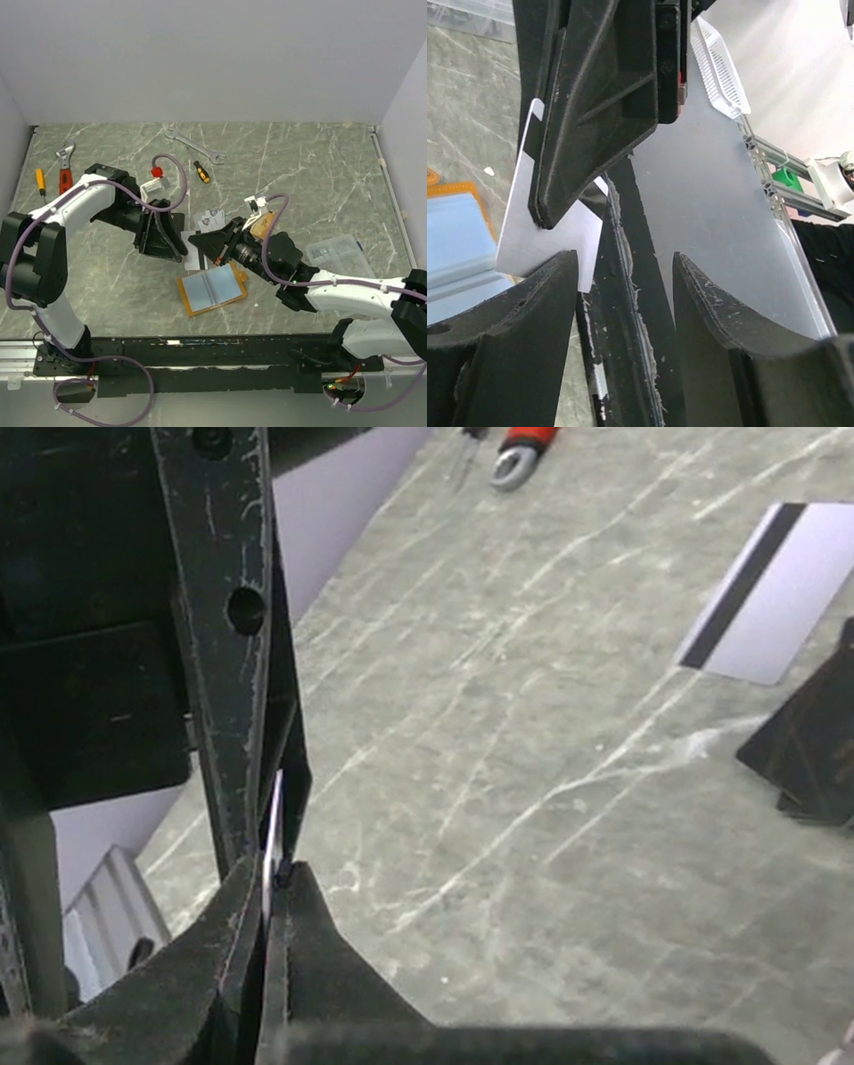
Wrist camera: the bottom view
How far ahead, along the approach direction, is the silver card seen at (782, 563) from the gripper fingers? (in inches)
9 inches
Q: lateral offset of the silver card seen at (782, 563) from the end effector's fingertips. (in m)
right: 0.20 metres
